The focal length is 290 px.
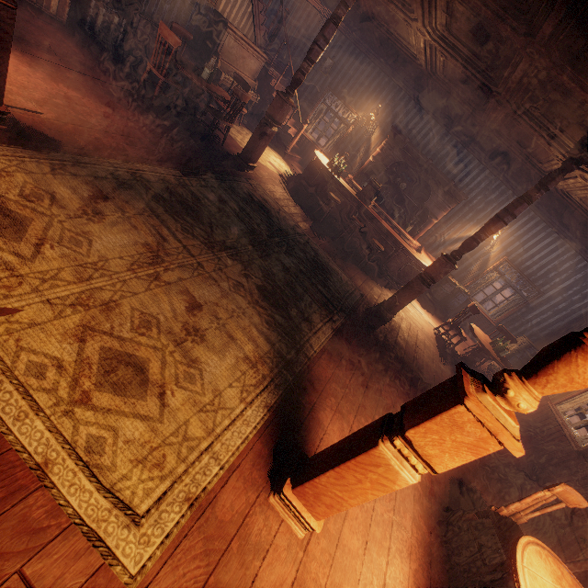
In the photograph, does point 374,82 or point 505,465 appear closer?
point 505,465

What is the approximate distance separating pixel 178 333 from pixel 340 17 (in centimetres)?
602

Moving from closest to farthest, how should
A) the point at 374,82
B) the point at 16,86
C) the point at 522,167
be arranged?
the point at 16,86 < the point at 522,167 < the point at 374,82

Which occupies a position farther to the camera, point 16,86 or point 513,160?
point 513,160

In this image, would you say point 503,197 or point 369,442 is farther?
point 503,197

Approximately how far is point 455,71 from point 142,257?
21.5ft

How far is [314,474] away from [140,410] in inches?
49.6

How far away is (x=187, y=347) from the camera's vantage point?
8.36ft

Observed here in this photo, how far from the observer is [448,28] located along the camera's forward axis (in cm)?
450

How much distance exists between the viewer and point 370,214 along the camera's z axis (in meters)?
7.81

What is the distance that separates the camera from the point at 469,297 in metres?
9.80

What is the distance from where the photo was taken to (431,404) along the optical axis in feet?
5.29

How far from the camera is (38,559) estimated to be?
4.39 feet

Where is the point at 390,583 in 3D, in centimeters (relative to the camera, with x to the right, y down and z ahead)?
(77, 231, 234)

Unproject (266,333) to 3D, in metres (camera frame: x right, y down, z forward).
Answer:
(-0.31, 0.45, 3.32)

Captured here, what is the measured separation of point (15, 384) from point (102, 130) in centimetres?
371

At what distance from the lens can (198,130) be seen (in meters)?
6.43

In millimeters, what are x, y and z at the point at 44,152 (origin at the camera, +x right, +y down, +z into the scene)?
(-2537, -1434, 2990)

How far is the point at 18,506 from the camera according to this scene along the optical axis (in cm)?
140

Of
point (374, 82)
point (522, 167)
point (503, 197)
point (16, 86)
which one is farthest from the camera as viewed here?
point (374, 82)

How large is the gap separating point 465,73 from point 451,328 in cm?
528

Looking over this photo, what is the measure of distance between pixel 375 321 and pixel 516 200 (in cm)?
302

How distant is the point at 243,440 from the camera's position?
2.32 metres
